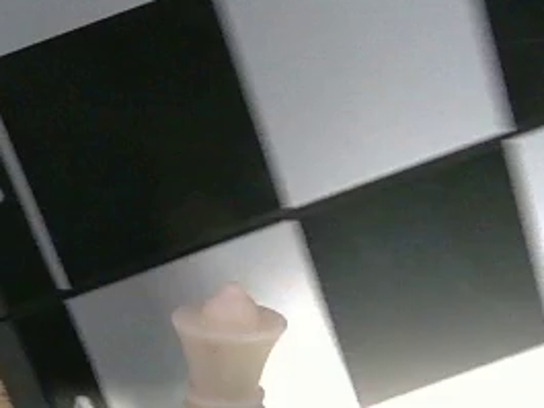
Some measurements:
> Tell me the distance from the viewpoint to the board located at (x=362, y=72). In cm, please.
10.7 cm.
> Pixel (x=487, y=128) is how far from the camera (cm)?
11.2 cm.
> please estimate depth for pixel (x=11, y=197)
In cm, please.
10.3 cm.
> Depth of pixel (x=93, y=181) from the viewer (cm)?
10.5 cm.
